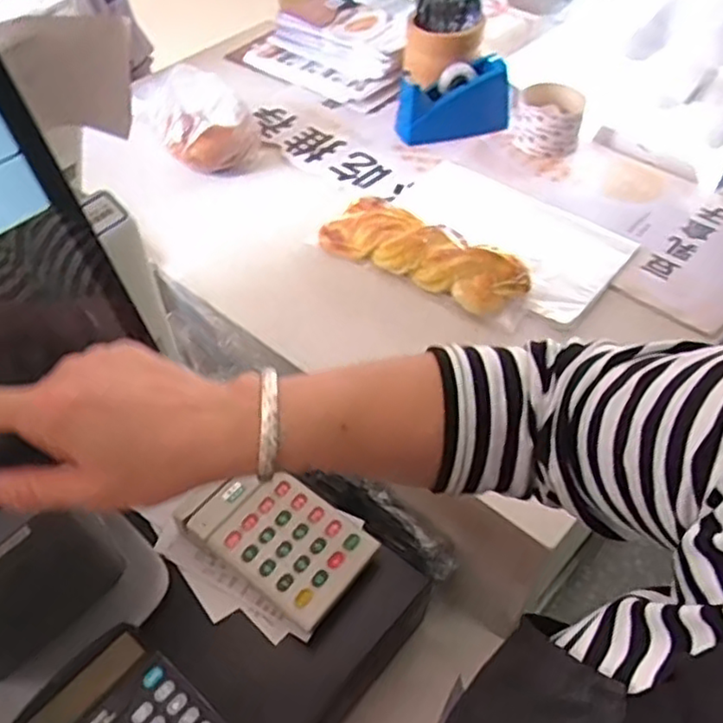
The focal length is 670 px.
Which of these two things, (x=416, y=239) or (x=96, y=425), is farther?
(x=416, y=239)

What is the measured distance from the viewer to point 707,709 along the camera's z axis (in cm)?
19.6

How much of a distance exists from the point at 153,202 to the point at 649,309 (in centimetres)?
56.2

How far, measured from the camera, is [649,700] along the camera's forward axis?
8.47 inches

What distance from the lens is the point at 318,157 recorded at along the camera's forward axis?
86.9 cm

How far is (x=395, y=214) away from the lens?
73.1cm

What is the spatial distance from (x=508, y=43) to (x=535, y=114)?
4.027 feet

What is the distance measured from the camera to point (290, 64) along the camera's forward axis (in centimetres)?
102.5

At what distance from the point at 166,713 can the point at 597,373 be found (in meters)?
0.396

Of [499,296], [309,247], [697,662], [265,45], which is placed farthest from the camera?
[265,45]

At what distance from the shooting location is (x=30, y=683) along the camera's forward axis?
1.670 feet

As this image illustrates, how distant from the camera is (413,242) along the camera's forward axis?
709 mm

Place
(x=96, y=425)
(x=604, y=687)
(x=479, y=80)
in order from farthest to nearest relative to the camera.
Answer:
(x=479, y=80) → (x=96, y=425) → (x=604, y=687)

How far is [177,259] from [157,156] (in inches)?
5.41

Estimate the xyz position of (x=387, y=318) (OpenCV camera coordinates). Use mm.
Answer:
(27, -44, 710)

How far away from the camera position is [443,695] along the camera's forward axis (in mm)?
634

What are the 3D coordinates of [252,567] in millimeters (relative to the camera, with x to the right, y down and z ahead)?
(-91, 173, 552)

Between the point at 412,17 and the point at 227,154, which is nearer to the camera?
the point at 227,154

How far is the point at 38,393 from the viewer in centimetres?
28.9

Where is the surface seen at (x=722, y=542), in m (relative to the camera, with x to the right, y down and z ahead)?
(0.117, 0.059, 0.222)

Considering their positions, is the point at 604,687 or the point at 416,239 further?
the point at 416,239

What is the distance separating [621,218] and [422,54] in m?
0.329

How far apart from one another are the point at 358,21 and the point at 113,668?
0.915 metres
